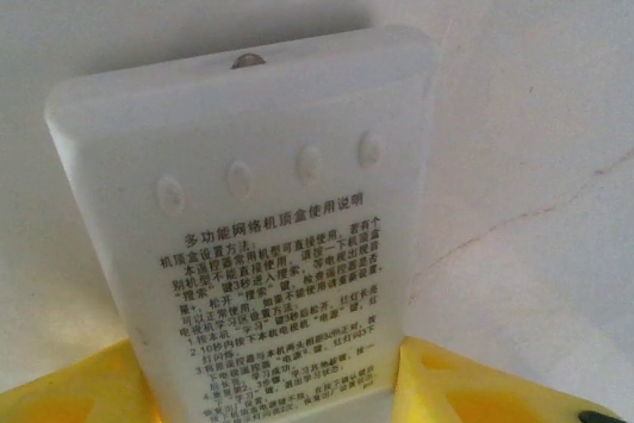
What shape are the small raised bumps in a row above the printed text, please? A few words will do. Small ovals
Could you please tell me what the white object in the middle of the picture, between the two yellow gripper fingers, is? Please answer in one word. Remote
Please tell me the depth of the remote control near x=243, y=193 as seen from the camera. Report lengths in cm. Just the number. 6.1
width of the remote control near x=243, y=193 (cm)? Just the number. 4.7
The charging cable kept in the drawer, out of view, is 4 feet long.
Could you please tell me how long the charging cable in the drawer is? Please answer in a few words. 4 feet long
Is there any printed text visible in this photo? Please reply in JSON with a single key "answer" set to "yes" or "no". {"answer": "yes"}
